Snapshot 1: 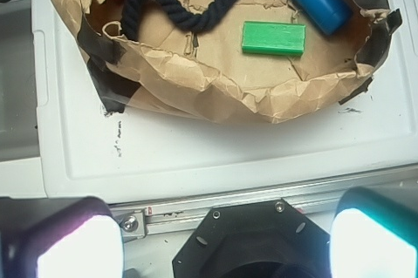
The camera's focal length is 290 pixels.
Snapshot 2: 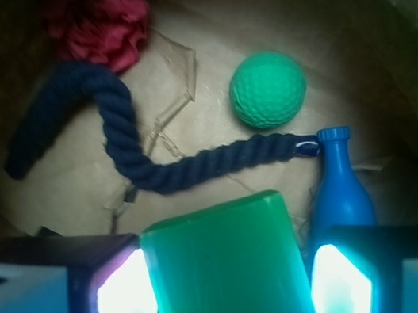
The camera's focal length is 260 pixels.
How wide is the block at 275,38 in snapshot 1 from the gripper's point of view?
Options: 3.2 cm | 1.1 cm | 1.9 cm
3.2 cm
